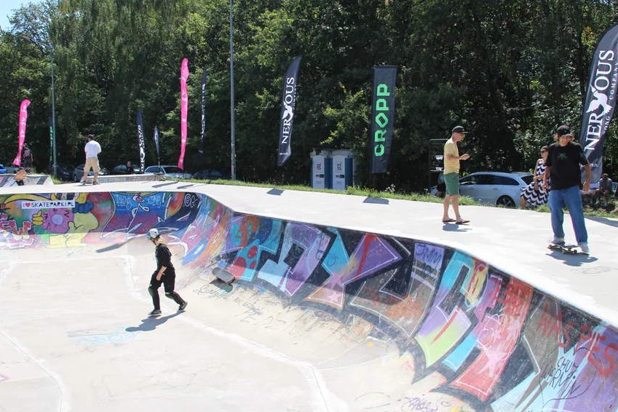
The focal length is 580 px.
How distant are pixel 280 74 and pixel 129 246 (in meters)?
16.1

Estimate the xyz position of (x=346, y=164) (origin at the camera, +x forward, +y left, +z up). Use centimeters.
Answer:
(2501, -159, 177)

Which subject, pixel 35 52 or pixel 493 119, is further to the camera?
pixel 35 52

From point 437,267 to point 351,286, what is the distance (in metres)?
1.93

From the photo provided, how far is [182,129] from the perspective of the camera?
85.4ft

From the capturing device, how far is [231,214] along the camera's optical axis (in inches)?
542

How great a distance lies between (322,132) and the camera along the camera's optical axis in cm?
2809

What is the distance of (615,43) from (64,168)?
4095cm

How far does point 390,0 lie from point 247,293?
20738 mm

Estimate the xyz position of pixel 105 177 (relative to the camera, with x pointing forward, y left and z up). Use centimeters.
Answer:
(2337, 827, 114)

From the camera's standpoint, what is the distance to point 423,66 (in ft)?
81.8

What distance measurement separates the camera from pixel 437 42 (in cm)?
2538

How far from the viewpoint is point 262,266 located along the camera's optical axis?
11.7 metres

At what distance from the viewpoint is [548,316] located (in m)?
5.09

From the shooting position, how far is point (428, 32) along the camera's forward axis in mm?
24849

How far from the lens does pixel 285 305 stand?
10.1 meters

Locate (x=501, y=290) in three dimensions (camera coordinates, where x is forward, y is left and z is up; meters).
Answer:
(6.13, -2.02, -0.88)

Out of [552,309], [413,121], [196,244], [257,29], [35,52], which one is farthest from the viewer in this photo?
[35,52]

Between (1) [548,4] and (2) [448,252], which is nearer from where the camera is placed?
(2) [448,252]

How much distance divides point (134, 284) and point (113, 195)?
5956 millimetres

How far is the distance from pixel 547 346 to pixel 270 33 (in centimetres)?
2708

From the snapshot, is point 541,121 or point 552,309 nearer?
point 552,309

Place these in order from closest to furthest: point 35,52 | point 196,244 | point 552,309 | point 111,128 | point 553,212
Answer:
point 552,309
point 553,212
point 196,244
point 111,128
point 35,52
